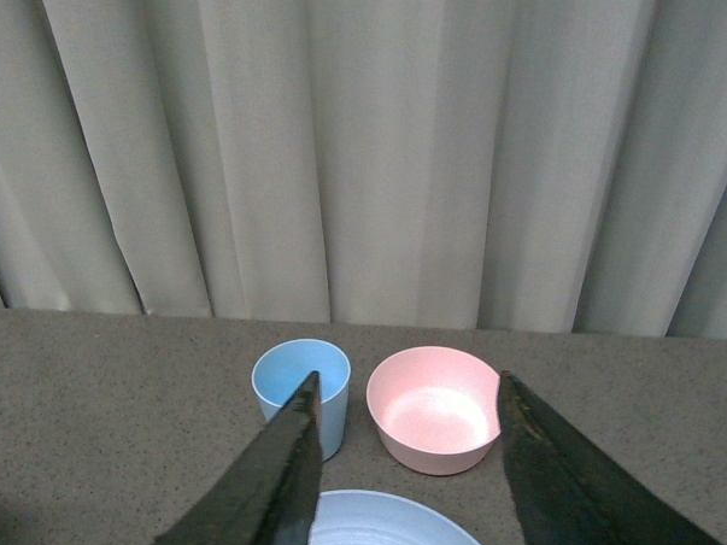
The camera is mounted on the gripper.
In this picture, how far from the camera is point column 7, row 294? Maybe 23.4 in.
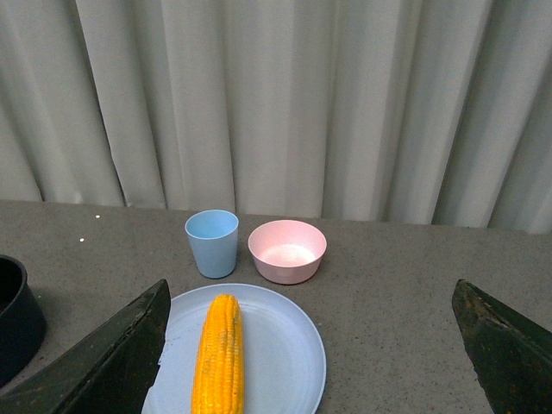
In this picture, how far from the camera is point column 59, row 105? Maybe 22.9 in.
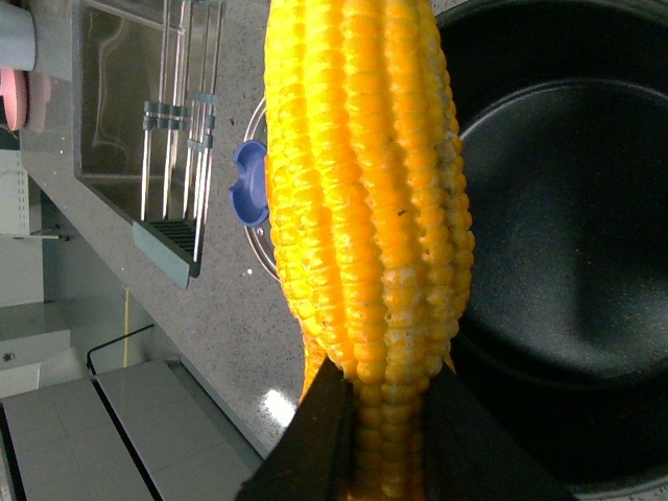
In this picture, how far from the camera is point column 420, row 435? Maybe 3.2 in.
